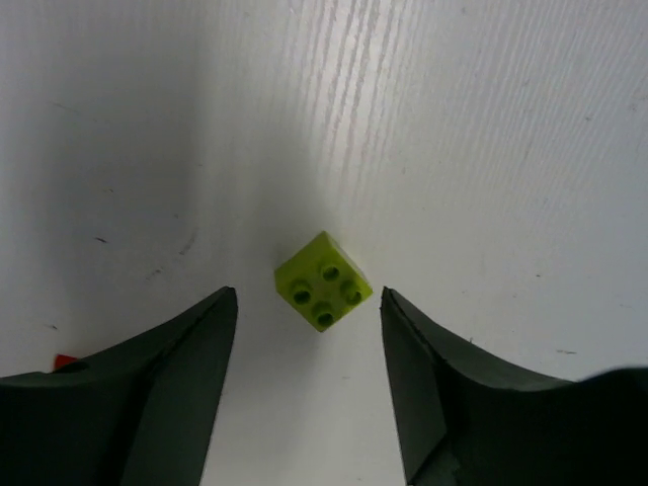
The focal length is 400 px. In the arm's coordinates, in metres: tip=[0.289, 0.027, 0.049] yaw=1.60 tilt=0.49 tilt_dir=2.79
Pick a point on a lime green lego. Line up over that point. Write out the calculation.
Lime green lego: at (320, 282)
Going straight down, the gripper lands at: (298, 262)
Gap right in the image: about 0.008 m
Gap up in the image: about -0.007 m
Image right, in the arm's axes = (cos(yaw), sin(yaw)) = (cos(1.60), sin(1.60)) = (-0.029, 1.000)
Image up, in the arm's axes = (-sin(yaw), cos(yaw)) = (-1.000, -0.029)
Move = gap right * image right + gap up * image up = 0.008 * (-0.029, 1.000) + (-0.007) * (-1.000, -0.029) = (0.007, 0.008) m
Goal = tip + move = (0.289, 0.027) + (0.007, 0.008) = (0.296, 0.035) m
Distance to move = sqrt(0.007^2 + 0.008^2) = 0.011 m
Lined up to begin with (within 0.02 m)? 0.011 < 0.02, so yes
